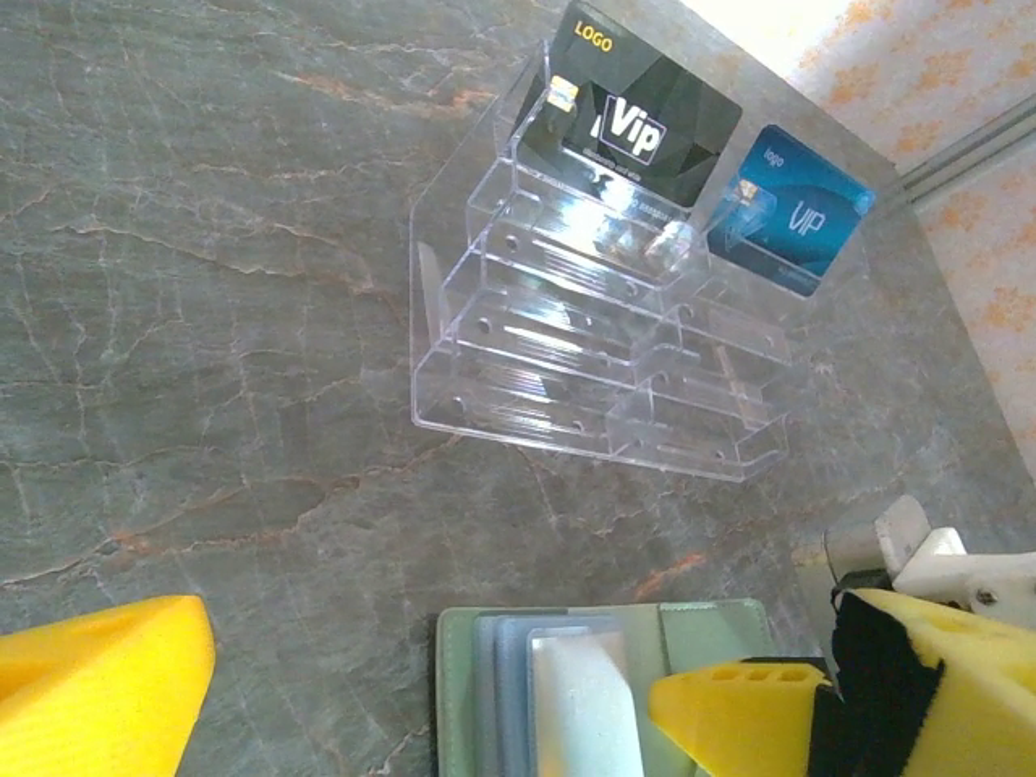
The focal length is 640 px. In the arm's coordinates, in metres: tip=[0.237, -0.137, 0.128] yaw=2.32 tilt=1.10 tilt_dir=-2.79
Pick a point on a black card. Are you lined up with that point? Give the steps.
Black card: pixel (640, 122)
Spot straight below the gripper: (268, 682)
Error right in the image ≈ 0.072 m
Error up in the image ≈ 0.187 m
Image right, in the arm's axes = (cos(yaw), sin(yaw)) = (cos(2.32), sin(2.32)) = (-0.681, 0.732)
Image up, in the arm's axes = (-sin(yaw), cos(yaw)) = (-0.732, -0.681)
Move = error right × image right + error up × image up = 0.072 × (-0.681, 0.732) + 0.187 × (-0.732, -0.681) = (-0.186, -0.075) m
New position = tip + move = (0.237, -0.137) + (-0.186, -0.075) = (0.051, -0.212) m
Distance to move = √((-0.186)² + (-0.075)²) = 0.201 m
Lined up (within 0.02 m)? 0.201 ≥ 0.02, so no
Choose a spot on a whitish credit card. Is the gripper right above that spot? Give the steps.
Whitish credit card: pixel (575, 698)
Spot straight below the gripper: (268, 682)
Error right in the image ≈ 0.105 m
Error up in the image ≈ -0.001 m
Image right, in the arm's axes = (cos(yaw), sin(yaw)) = (cos(2.32), sin(2.32)) = (-0.681, 0.732)
Image up, in the arm's axes = (-sin(yaw), cos(yaw)) = (-0.732, -0.681)
Move = error right × image right + error up × image up = 0.105 × (-0.681, 0.732) + (-0.001) × (-0.732, -0.681) = (-0.071, 0.078) m
New position = tip + move = (0.237, -0.137) + (-0.071, 0.078) = (0.166, -0.059) m
Distance to move = √((-0.071)² + 0.078²) = 0.105 m
Lined up (within 0.02 m)? 0.105 ≥ 0.02, so no
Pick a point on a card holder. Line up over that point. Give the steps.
Card holder: pixel (711, 624)
Spot straight below the gripper: (268, 682)
Error right in the image ≈ 0.188 m
Error up in the image ≈ 0.032 m
Image right, in the arm's axes = (cos(yaw), sin(yaw)) = (cos(2.32), sin(2.32)) = (-0.681, 0.732)
Image up, in the arm's axes = (-sin(yaw), cos(yaw)) = (-0.732, -0.681)
Move = error right × image right + error up × image up = 0.188 × (-0.681, 0.732) + 0.032 × (-0.732, -0.681) = (-0.151, 0.116) m
New position = tip + move = (0.237, -0.137) + (-0.151, 0.116) = (0.086, -0.021) m
Distance to move = √((-0.151)² + 0.116²) = 0.190 m
Already lined up (within 0.02 m)? 0.190 ≥ 0.02, so no
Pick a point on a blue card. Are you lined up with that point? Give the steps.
Blue card: pixel (793, 211)
Spot straight below the gripper: (268, 682)
Error right in the image ≈ 0.168 m
Error up in the image ≈ 0.194 m
Image right, in the arm's axes = (cos(yaw), sin(yaw)) = (cos(2.32), sin(2.32)) = (-0.681, 0.732)
Image up, in the arm's axes = (-sin(yaw), cos(yaw)) = (-0.732, -0.681)
Move = error right × image right + error up × image up = 0.168 × (-0.681, 0.732) + 0.194 × (-0.732, -0.681) = (-0.256, -0.009) m
New position = tip + move = (0.237, -0.137) + (-0.256, -0.009) = (-0.019, -0.146) m
Distance to move = √((-0.256)² + (-0.009)²) = 0.256 m
Lined up (within 0.02 m)? 0.256 ≥ 0.02, so no
